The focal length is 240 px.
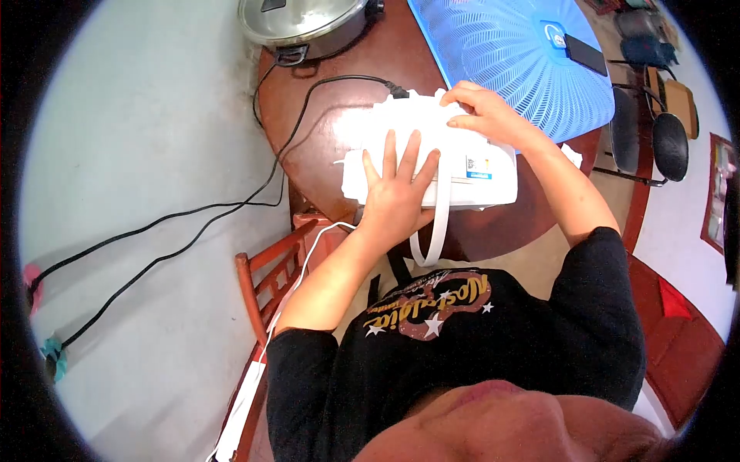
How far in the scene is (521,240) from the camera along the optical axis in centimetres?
64.3

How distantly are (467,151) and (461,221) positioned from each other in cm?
39.4

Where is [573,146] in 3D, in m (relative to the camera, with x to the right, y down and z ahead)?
(0.607, -0.271, 0.529)

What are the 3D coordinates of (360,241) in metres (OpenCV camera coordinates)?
(-0.029, 0.013, 0.316)

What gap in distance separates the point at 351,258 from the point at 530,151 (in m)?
0.290

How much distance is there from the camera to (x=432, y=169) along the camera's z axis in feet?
1.023

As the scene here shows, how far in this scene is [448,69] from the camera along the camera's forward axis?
0.451 m

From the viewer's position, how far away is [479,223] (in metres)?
0.669

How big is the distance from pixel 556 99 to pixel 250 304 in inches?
37.08

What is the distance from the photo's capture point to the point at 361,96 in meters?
0.728

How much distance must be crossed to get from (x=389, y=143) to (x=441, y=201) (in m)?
0.111

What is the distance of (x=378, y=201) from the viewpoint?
0.316 metres

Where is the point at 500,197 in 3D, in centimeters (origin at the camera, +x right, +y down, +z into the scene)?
(19.8, -5.6, 35.8)

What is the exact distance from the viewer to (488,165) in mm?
329

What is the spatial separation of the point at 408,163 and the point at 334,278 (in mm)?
186

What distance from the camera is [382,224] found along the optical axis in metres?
0.312

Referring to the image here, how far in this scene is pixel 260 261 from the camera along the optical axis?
27.41 inches
